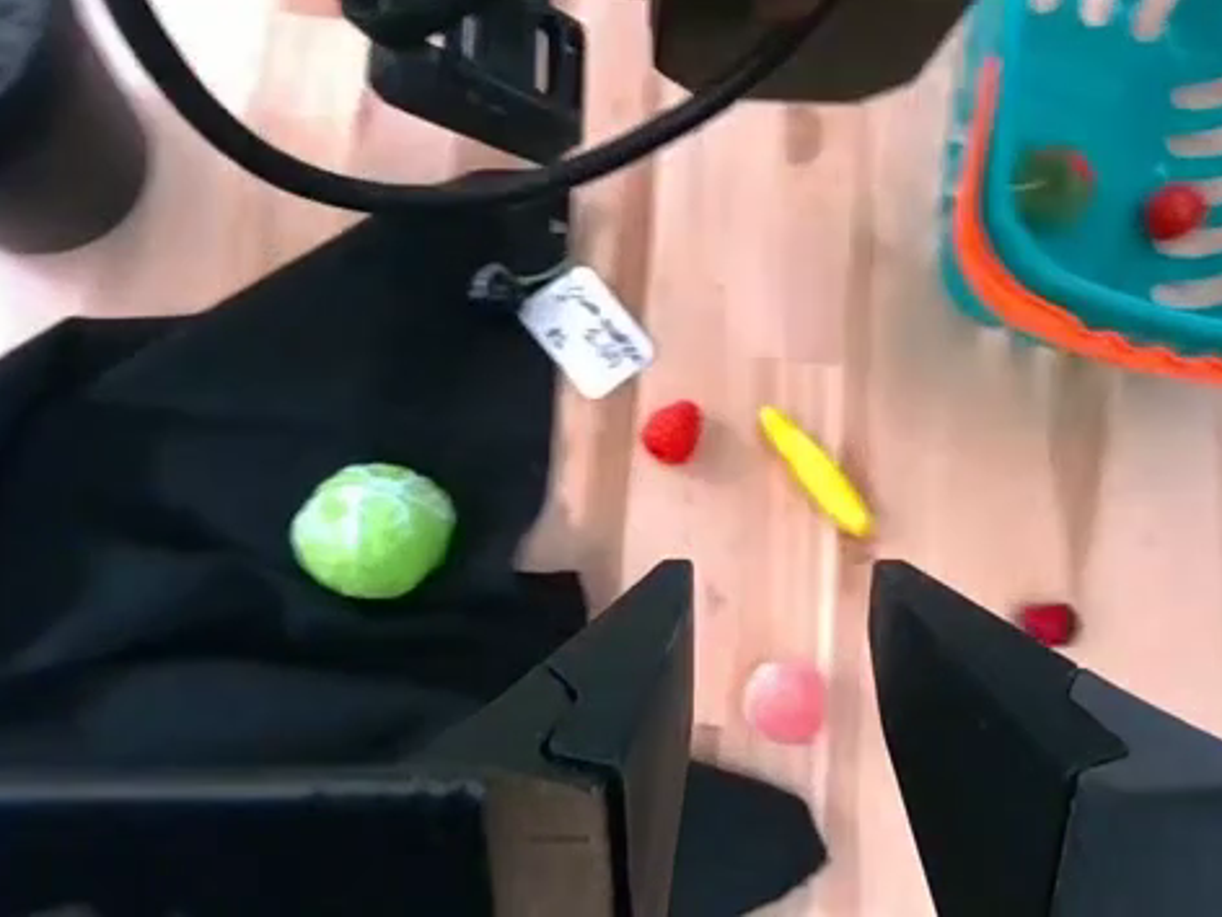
| the lime-green ball at (371, 527) aperture needed | 50 mm. |
| object width the pink ball at (785, 695) | 31 mm. |
| nearer of the lime-green ball at (371, 527) and the red berry at (1176, 208) | The lime-green ball. |
